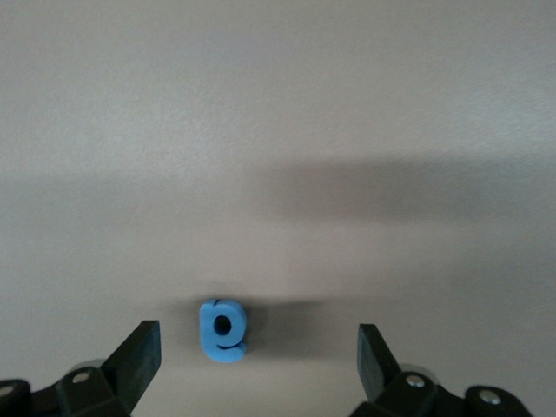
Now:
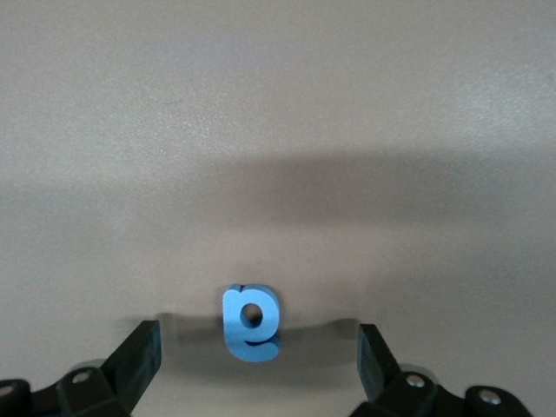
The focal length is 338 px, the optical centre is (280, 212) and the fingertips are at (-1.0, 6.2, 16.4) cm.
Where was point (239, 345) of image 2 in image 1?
[212, 348]
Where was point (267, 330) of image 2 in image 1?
[235, 337]
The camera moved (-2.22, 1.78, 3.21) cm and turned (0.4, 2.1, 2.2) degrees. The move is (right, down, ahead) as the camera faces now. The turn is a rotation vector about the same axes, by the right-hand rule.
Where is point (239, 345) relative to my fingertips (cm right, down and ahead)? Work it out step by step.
Match in image 1: (212, 348)
Lens distortion: small
With the camera's turn undone = (212, 348) rotated by (-0.4, -2.1, -2.2) degrees = (204, 355)
Parallax in x = 204 - 239 = -35 px
Pixels from centre = 204 - 280 = -76 px
Depth = (focal length * move right - pixels from centre * move ahead) / parallax = (338 * (-2.22) - (-76) * 3.21) / (-35) = (-750.36 - (-243.96)) / (-35) = -506.4 / (-35) = 14.5 cm
Right of the camera = (x - centre x) * depth / focal length = (239 - 280) * 14.5 / 338 = -1.8 cm
Down from the camera = (y - centre y) * depth / focal length = (345 - 212) * 14.5 / 338 = 5.7 cm
Offset = (right, down, depth) - fingertips = (-1.8, 5.7, 14.5) - (-1.0, 6.2, 16.4) = (-0.8, -0.5, -1.9) cm
Between the fingers? yes
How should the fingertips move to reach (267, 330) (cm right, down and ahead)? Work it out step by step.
Match in image 1: (235, 337)
Lens distortion: small
With the camera's turn undone = (235, 337) rotated by (-0.4, -2.1, -2.2) degrees = (227, 342)
Parallax in x = 227 - 267 = -40 px
Pixels from centre = 227 - 280 = -53 px
Depth = (focal length * move right - pixels from centre * move ahead) / parallax = (338 * (-2.22) - (-53) * 3.21) / (-40) = (-750.36 - (-170.13)) / (-40) = -580.23 / (-40) = 14.5 cm
Right of the camera = (x - centre x) * depth / focal length = (267 - 280) * 14.5 / 338 = -0.6 cm
Down from the camera = (y - centre y) * depth / focal length = (330 - 212) * 14.5 / 338 = 5.1 cm
Offset = (right, down, depth) - fingertips = (-0.6, 5.1, 14.5) - (-1.0, 6.2, 16.4) = (0.4, -1.1, -1.9) cm
Between the fingers? maybe
